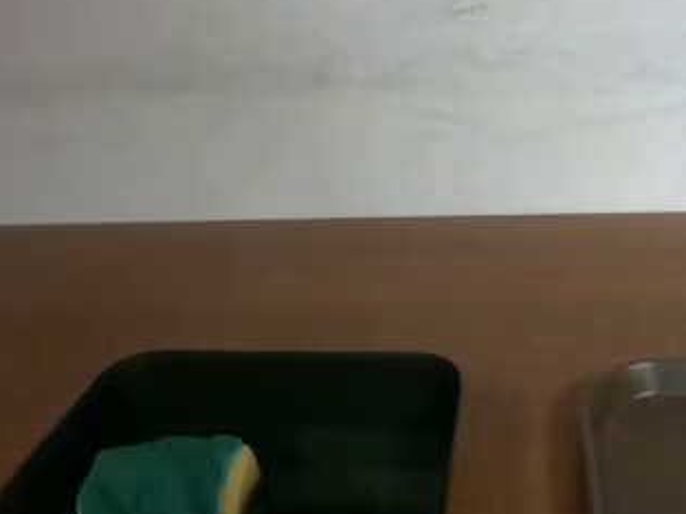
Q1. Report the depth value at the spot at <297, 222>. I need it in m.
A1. 0.656 meters

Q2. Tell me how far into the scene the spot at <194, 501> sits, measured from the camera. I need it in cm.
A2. 28.4 centimeters

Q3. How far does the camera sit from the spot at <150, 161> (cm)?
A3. 66.4 centimeters

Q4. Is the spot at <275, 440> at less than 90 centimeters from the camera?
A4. yes

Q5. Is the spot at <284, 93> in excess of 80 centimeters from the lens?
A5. no

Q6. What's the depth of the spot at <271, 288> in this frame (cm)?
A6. 54.5 centimeters

